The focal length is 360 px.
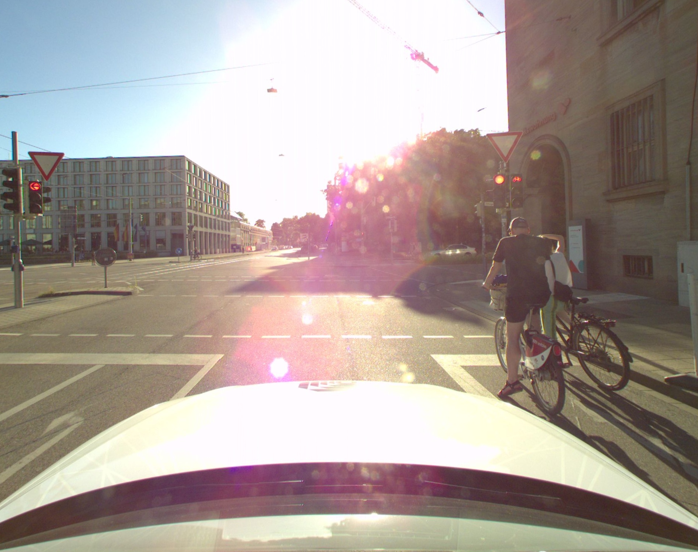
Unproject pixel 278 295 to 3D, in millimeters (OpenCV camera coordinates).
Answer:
(-2317, 610, 11394)

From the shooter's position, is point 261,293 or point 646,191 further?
point 261,293

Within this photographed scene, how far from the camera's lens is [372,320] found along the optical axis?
775 centimetres

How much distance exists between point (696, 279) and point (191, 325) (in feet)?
24.6

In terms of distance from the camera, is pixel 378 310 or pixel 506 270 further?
pixel 378 310

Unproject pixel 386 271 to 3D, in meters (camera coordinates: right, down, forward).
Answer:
(2.02, -0.32, 21.04)

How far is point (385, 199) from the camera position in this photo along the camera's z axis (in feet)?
143

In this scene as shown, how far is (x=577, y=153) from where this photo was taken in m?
10.8

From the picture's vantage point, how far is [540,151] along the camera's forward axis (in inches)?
515

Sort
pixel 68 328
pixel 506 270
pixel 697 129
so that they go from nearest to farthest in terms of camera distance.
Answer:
pixel 506 270
pixel 68 328
pixel 697 129

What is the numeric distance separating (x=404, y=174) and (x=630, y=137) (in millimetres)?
34227

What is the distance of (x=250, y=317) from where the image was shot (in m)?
7.89

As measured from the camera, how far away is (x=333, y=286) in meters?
14.2

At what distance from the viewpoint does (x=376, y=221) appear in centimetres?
4409

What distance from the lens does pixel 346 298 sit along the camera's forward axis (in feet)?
36.2

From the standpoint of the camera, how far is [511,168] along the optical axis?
14.6 meters

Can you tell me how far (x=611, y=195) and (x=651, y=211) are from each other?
110 cm

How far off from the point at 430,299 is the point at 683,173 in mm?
6149

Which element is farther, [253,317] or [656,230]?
[656,230]

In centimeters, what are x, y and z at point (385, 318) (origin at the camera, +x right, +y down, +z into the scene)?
(75, 89, 804)

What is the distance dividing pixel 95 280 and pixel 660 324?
21.2 meters

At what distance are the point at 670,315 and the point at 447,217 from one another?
45.4 metres

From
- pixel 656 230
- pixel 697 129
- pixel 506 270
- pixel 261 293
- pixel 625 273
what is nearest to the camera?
pixel 506 270
